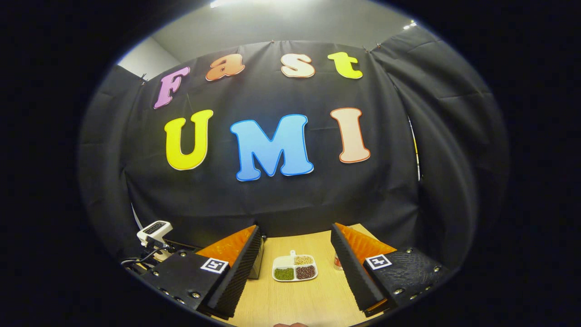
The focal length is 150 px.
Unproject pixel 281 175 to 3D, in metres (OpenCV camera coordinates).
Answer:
(-0.046, 0.045, 0.658)

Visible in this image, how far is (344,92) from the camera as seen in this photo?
0.673m

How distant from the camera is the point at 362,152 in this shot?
680 millimetres

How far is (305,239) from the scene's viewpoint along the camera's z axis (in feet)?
2.017

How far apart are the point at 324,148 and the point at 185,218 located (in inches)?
32.91

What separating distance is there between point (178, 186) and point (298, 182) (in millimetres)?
629

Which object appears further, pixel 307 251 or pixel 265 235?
pixel 265 235

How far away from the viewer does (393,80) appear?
0.637 meters

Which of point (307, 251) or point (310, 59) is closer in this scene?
point (307, 251)

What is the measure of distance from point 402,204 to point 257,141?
0.920m

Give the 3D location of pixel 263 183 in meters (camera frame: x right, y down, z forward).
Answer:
(-0.128, 0.088, 0.654)

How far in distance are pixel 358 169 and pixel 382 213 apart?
1.123 ft

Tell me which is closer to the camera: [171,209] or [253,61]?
[171,209]

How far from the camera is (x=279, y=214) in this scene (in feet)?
2.168

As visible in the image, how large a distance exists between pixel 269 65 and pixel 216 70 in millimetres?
333

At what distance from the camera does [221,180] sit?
63.9 cm

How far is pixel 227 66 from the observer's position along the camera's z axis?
24.32 inches

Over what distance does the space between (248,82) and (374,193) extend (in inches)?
37.27

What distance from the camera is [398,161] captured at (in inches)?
26.49

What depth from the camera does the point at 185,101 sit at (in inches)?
22.96

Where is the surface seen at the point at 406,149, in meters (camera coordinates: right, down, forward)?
(0.692, -0.116, 0.666)
